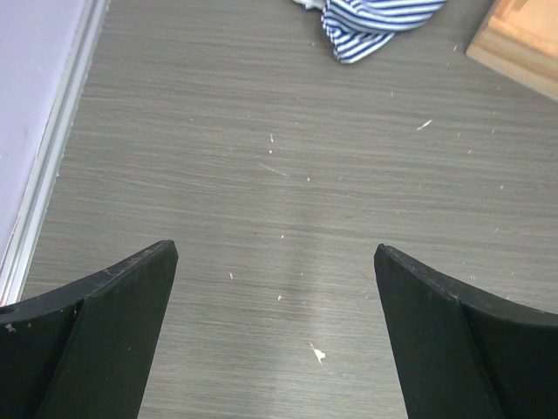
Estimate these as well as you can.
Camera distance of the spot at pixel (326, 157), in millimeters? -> Approximately 399 mm.
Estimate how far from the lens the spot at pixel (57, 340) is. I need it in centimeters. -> That's 6.9 cm.
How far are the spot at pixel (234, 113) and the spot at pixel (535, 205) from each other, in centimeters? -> I get 36.6 cm.
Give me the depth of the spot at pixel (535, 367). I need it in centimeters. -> It's 5.8 cm away.
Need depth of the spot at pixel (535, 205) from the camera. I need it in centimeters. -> It's about 38.6 cm away.
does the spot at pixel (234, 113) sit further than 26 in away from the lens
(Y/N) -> N
